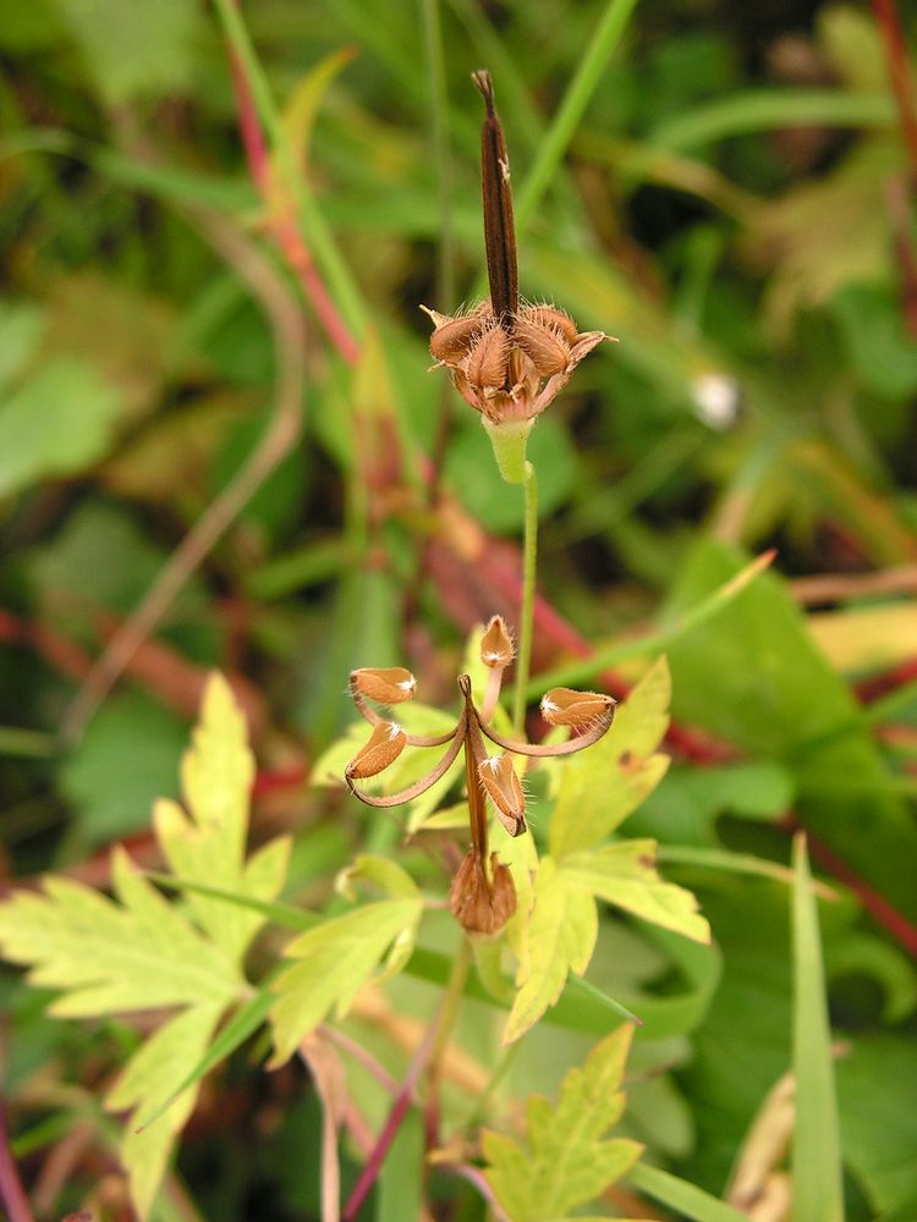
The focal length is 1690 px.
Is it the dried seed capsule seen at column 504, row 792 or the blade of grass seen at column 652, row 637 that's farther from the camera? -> blade of grass
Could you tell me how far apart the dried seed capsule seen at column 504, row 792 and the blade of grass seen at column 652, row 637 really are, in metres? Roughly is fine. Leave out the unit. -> 0.04
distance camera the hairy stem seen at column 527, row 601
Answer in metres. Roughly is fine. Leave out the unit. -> 0.09
